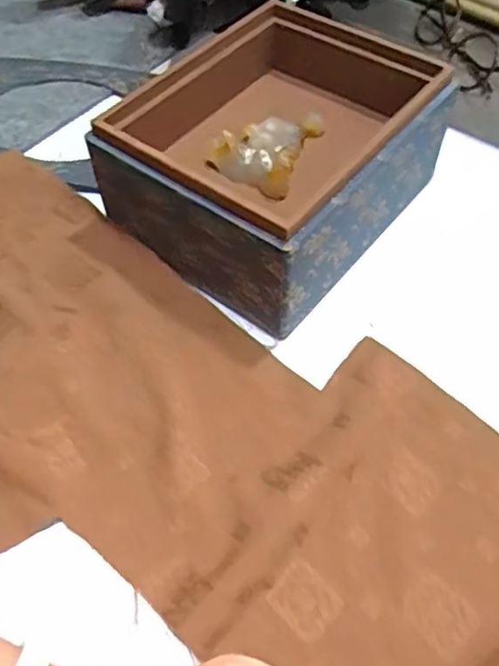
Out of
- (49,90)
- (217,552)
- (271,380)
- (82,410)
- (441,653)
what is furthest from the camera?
(49,90)

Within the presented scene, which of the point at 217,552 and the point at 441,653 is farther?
the point at 217,552

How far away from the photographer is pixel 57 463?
1.183 feet

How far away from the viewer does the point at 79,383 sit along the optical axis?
38.0 centimetres

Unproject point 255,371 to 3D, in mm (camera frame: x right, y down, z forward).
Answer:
(4, 26, 414)

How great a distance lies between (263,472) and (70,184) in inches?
11.40

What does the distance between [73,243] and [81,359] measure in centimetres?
11.3

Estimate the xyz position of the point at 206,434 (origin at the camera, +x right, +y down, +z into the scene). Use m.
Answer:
(-0.026, 0.062, 0.378)

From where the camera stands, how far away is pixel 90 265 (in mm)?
449

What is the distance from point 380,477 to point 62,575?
185mm

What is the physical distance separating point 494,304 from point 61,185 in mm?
349

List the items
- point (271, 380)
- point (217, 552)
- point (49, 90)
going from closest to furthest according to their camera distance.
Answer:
point (217, 552)
point (271, 380)
point (49, 90)

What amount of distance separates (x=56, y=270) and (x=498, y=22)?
51.3 centimetres

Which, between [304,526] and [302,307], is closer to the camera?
[304,526]

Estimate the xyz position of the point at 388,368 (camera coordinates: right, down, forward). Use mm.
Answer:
(92, 23, 407)

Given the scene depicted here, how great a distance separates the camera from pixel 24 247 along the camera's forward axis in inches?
17.59

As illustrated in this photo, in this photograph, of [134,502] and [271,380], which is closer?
[134,502]

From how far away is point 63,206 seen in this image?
0.48 metres

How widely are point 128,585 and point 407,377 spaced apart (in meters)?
0.21

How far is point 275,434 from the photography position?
1.248ft

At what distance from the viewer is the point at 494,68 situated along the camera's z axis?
570 millimetres

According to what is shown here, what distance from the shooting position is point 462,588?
0.32 meters

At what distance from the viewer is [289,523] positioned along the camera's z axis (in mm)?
340
